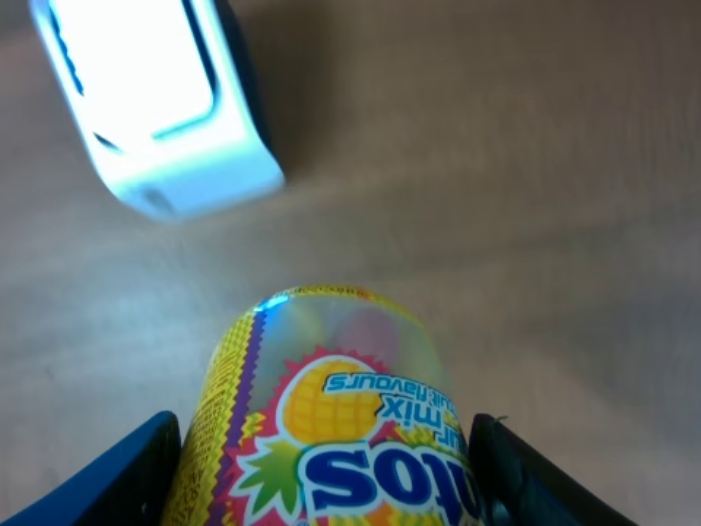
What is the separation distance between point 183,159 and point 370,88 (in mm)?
119

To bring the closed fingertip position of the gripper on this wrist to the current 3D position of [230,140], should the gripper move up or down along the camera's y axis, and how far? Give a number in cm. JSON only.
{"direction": "up", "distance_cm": 9.5}

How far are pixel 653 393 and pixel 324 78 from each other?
24.8cm

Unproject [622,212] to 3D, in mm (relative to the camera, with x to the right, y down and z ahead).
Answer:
(141, -26, 252)

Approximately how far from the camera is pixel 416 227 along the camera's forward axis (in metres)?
0.271

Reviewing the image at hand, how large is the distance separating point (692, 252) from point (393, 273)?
0.492 ft

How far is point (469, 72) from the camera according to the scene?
0.273 metres

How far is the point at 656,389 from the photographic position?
24.2 centimetres

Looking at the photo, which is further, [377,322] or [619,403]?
[619,403]

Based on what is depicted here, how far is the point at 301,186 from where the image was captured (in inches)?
11.23

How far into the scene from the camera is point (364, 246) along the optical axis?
27.5cm

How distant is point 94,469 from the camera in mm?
67

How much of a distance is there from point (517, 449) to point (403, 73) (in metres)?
0.247

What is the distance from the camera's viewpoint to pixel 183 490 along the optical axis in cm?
7.4

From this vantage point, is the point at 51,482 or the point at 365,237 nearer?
the point at 365,237

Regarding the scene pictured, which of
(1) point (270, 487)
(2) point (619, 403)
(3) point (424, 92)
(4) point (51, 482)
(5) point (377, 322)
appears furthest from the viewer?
(4) point (51, 482)

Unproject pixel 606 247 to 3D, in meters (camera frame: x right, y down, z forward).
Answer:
(0.133, -0.008, 0.252)

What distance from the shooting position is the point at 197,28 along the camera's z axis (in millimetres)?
221

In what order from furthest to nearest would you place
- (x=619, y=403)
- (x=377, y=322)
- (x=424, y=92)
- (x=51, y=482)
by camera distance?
1. (x=51, y=482)
2. (x=424, y=92)
3. (x=619, y=403)
4. (x=377, y=322)

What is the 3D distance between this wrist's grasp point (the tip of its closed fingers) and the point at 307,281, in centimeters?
18.7

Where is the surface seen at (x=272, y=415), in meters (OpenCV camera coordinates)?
(-0.012, 0.024, 0.073)

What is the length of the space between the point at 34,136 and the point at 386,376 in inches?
13.98

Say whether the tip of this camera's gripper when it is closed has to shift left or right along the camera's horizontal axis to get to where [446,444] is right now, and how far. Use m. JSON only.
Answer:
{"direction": "right", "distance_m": 0.021}

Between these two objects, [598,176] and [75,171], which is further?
[75,171]

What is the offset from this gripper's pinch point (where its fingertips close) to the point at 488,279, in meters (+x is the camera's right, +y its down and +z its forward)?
(0.080, -0.025, 0.166)

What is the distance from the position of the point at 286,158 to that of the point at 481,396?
6.94 inches

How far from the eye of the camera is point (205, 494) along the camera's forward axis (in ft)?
0.221
